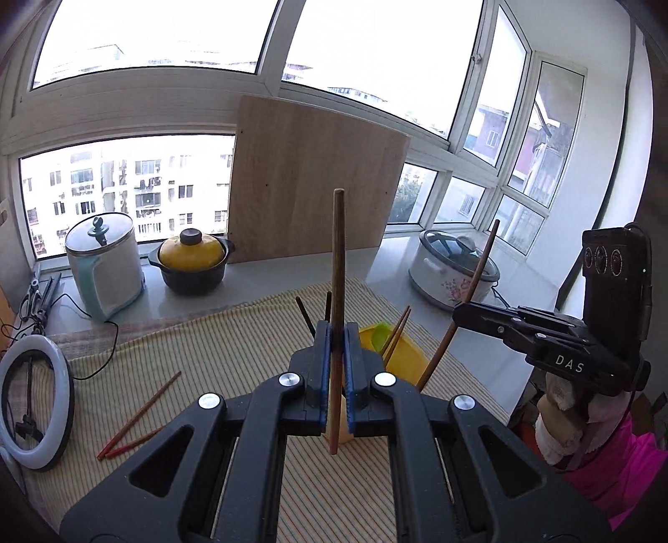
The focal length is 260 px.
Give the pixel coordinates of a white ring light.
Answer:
(36, 405)

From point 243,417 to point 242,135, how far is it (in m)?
0.557

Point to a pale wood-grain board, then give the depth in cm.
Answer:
[313, 184], 65.6 cm

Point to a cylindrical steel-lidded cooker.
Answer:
(105, 263)

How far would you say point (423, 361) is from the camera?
318 mm

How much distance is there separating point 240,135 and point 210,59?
0.209m

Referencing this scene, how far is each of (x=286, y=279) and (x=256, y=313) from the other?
15.5 centimetres

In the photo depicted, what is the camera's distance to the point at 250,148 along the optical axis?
0.508 meters

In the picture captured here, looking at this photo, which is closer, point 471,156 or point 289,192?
point 289,192

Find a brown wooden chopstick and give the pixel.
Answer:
[338, 267]

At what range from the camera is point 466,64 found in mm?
837

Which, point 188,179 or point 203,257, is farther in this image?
point 188,179

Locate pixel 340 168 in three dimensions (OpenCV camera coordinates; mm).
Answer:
(15, -263, 678)

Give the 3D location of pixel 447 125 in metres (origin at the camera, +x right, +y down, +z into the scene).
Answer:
(0.532, -0.656, 1.001)

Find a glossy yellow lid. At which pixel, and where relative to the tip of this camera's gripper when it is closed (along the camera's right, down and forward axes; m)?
(192, 263), offset (-0.282, -0.036, 0.326)

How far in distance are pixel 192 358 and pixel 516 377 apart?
0.747 metres

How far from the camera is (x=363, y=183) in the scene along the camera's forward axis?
2.474 ft

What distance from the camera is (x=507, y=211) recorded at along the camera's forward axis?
1.578 meters

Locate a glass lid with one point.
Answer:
[449,250]

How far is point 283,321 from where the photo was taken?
505 mm

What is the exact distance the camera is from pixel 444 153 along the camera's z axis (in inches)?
37.92

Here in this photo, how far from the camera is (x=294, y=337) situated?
0.478m

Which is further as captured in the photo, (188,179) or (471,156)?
(471,156)
